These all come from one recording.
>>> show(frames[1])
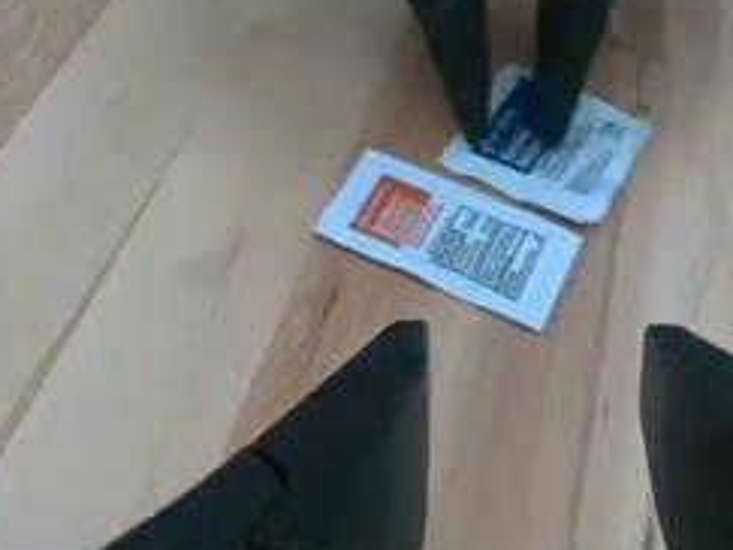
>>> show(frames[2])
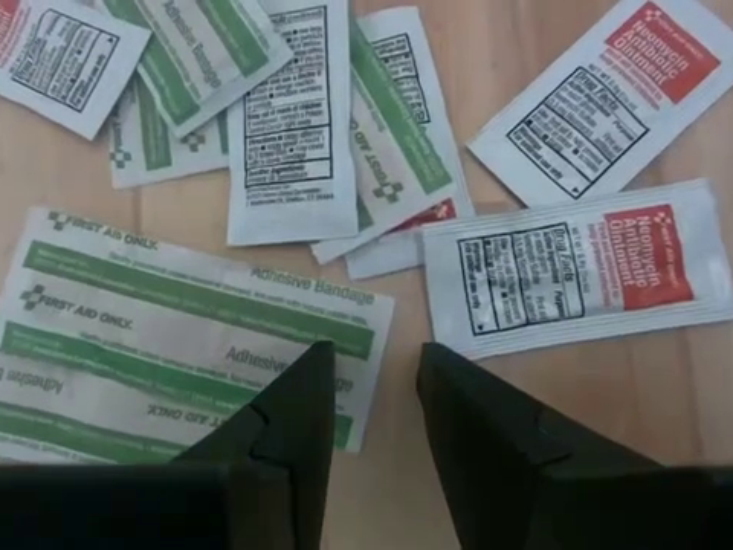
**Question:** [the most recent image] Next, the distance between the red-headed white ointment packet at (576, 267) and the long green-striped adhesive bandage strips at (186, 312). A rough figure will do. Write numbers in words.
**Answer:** Eight centimetres

